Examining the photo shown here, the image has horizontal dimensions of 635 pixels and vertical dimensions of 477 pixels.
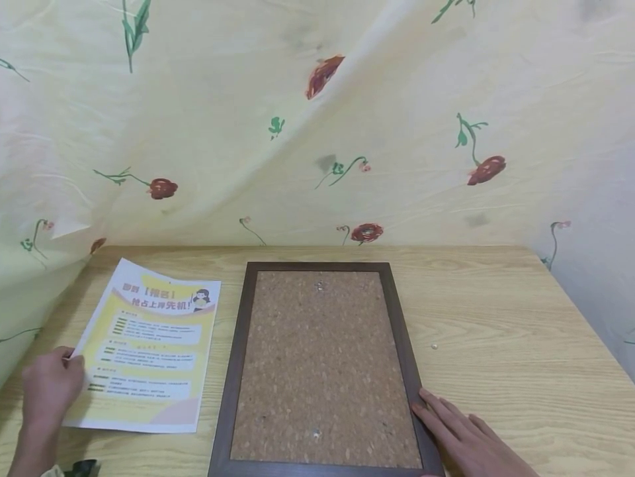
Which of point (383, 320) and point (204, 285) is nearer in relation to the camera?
point (383, 320)

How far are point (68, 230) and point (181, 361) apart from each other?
323mm

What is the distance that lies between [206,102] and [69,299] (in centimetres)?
52.8

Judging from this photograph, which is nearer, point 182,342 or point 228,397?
point 228,397

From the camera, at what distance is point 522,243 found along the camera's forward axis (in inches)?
28.67

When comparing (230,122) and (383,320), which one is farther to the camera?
(383,320)

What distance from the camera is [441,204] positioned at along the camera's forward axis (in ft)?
2.11

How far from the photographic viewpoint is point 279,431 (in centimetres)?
43.7

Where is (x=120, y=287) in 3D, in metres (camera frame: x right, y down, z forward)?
(-0.365, 0.101, 0.548)

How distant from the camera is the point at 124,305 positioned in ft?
1.76

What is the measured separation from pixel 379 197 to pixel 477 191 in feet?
0.58

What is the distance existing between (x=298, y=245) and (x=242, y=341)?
0.28 meters

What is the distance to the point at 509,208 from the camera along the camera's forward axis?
654mm

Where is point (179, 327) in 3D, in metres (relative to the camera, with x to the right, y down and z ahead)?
(-0.255, 0.184, 0.560)

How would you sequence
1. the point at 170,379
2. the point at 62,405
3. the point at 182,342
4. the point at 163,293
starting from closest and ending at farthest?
the point at 62,405
the point at 170,379
the point at 182,342
the point at 163,293

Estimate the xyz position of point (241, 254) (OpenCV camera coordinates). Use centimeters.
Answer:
(-17.7, 4.1, 71.1)

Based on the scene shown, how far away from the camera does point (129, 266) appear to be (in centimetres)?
56.8

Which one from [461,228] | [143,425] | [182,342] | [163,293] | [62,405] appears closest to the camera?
[62,405]

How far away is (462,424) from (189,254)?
0.61m

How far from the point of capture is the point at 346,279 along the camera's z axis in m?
0.64

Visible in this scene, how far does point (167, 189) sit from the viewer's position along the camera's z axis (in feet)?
1.90

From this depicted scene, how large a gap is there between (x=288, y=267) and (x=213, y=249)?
0.20m

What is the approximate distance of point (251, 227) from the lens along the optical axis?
2.240ft
